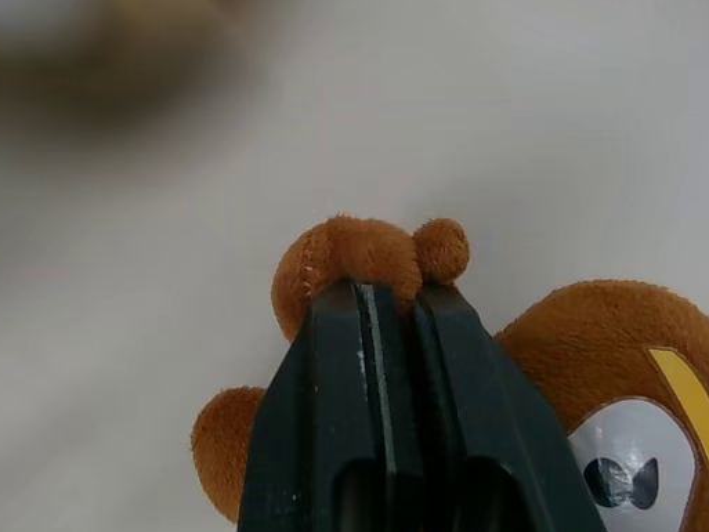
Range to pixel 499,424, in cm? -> Roughly 6.2 cm
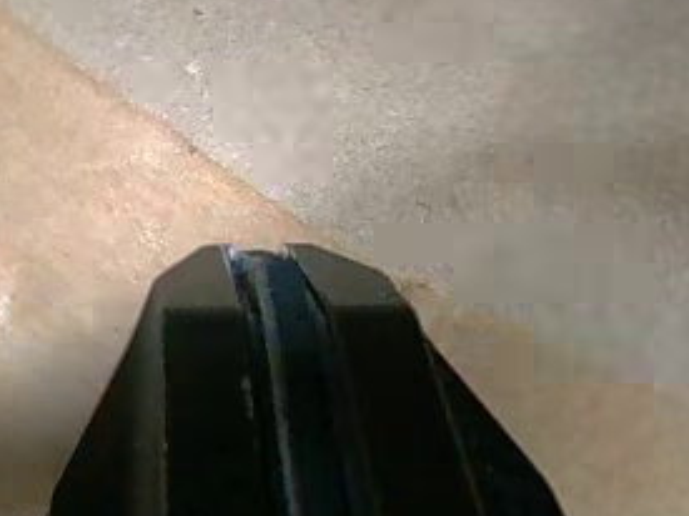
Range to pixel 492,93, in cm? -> Roughly 11.8 cm
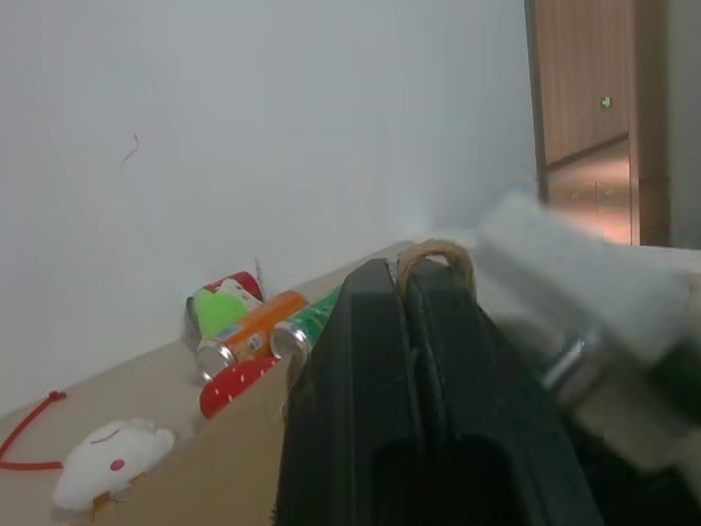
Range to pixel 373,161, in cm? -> Roughly 89.9 cm
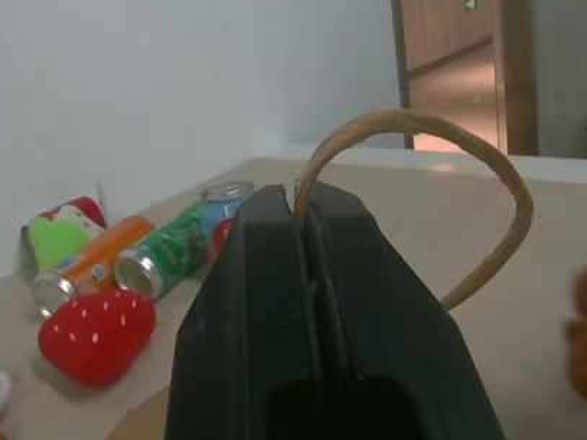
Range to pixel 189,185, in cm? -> Roughly 85.8 cm
